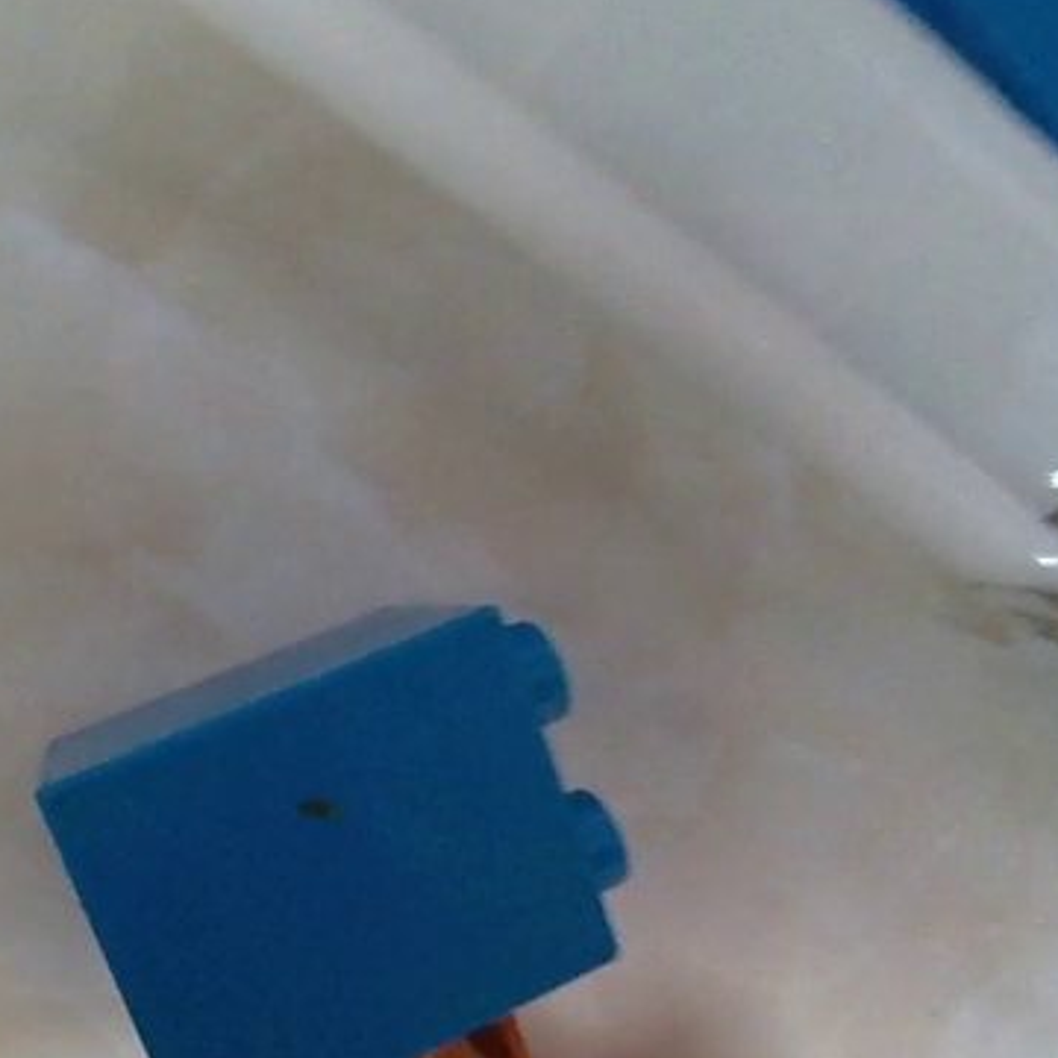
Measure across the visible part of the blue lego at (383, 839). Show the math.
True size ≈ 3.8 cm
Opposite edges: (110, 960), (554, 765)
Size in pixels = √((554 − 110)² + (960 − 765)²) = 485 px
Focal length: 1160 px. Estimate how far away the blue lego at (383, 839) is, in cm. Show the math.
Distance from the camera = focal length × true size ÷ size in pixels = 1160 × 3.8 ÷ 485 = 9.1 cm
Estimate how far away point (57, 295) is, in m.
0.111
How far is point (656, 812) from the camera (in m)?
0.131
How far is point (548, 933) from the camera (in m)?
0.095
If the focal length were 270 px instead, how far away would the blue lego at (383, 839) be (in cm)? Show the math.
Distance from the camera = focal length × true size ÷ size in pixels = 270 × 3.8 ÷ 485 = 2.1 cm
